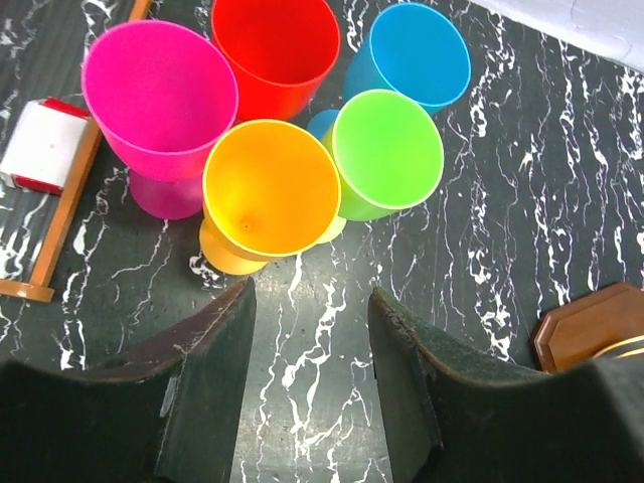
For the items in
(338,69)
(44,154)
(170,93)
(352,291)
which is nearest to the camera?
(170,93)

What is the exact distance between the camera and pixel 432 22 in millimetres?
298

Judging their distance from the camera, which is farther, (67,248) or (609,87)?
(609,87)

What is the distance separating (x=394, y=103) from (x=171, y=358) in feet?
0.80

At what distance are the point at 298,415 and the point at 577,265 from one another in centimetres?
41.5

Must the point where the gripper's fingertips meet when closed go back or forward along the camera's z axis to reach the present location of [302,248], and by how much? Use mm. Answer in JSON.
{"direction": "forward", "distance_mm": 88}

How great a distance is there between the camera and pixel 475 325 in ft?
1.49

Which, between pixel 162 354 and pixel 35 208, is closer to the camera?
pixel 162 354

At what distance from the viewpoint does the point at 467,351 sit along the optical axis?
0.09 m

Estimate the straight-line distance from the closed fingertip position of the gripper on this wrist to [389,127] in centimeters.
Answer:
18.0

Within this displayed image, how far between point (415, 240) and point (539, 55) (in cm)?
36.5

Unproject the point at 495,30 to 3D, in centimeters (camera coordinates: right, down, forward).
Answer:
(25.4, -30.0, 54.7)

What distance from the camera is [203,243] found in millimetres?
368

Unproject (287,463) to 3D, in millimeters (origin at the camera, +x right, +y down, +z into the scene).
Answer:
(-26, 204, 364)

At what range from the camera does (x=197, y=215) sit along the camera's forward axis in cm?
37.7

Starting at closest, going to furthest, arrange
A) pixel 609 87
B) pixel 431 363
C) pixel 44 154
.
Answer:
pixel 431 363 < pixel 44 154 < pixel 609 87

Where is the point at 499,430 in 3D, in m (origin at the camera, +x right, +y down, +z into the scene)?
(0.024, 0.024, 0.050)

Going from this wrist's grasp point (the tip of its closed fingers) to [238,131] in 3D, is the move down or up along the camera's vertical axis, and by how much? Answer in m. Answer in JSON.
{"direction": "up", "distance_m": 0.086}

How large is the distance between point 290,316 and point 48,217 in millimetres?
231

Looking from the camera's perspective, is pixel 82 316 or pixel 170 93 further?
pixel 82 316

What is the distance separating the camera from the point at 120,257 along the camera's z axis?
1.146ft

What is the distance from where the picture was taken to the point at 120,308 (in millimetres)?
343

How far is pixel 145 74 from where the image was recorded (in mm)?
252

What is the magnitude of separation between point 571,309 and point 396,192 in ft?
1.12

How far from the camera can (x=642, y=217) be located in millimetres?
577

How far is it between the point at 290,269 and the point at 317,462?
18.6cm

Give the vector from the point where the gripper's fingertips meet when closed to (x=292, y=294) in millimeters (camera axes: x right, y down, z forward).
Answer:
(-20, 31, 244)
